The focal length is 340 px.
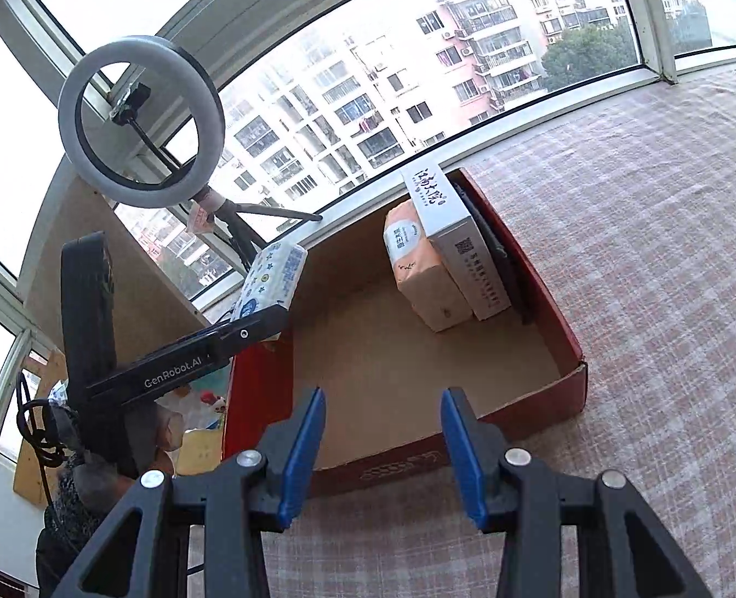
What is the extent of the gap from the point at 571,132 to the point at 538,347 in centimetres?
35.6

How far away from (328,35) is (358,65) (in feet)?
0.216

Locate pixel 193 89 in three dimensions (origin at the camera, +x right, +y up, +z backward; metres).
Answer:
(-0.178, 0.211, -0.257)

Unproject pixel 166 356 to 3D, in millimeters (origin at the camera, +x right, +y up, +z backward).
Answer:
(-101, -28, -146)

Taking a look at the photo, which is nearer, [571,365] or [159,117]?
[571,365]

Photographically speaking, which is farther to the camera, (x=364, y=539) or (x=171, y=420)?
(x=364, y=539)

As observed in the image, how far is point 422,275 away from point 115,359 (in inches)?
9.08

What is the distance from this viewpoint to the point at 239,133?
18.39 inches

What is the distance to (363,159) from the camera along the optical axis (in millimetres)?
525

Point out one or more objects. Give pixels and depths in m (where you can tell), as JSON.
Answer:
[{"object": "checked cloth", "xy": [682, 296]}, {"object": "white carton", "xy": [455, 241], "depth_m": 0.237}, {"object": "tripod", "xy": [139, 117], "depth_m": 0.345}, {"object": "orange tissue pack", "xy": [426, 275], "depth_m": 0.272}]

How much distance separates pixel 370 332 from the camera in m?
0.380

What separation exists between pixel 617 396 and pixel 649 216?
203mm

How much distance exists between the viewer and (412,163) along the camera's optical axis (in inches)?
20.59

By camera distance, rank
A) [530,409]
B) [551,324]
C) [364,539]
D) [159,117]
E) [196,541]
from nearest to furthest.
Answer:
[530,409], [551,324], [364,539], [196,541], [159,117]

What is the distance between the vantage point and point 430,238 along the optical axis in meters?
0.236

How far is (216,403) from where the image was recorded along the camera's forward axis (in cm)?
42.7

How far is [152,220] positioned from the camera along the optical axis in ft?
1.807

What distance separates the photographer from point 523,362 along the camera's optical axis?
0.262 meters
